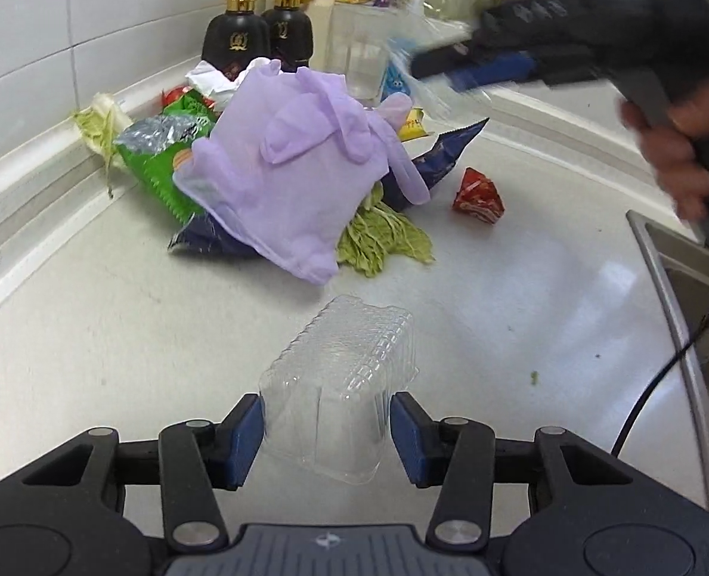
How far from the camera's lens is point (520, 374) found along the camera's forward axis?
21.4 centimetres

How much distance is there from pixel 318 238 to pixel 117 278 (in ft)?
0.375

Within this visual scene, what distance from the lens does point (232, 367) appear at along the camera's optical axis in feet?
0.618

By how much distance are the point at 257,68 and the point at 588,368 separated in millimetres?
254

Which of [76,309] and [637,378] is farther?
[637,378]

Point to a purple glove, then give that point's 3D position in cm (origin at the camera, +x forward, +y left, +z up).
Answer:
(294, 175), at (21.0, 2.9, 5.6)

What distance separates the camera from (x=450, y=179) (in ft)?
1.186

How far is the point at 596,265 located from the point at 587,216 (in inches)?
3.27

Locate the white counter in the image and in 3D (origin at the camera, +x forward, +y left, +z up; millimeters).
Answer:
(90,325), at (188, 130, -18)

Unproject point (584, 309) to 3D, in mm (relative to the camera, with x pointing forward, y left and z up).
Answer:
(263, -153, -14)

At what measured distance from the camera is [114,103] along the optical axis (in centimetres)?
23.2

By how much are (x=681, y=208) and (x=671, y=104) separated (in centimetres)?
5.1

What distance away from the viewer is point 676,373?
233mm

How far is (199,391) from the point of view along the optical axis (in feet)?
0.577

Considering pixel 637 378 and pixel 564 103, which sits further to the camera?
pixel 564 103

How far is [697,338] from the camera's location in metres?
0.258

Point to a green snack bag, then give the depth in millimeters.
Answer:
(157, 151), 201 millimeters

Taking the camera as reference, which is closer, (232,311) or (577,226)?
(232,311)

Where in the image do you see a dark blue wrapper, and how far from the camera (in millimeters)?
[442,151], 301 millimeters

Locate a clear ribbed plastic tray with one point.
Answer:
(344, 372)

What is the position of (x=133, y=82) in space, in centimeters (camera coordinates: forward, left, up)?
(27.6, 16.5, 15.8)

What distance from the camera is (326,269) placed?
0.199 m

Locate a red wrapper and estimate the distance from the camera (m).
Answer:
(478, 192), 0.310 m
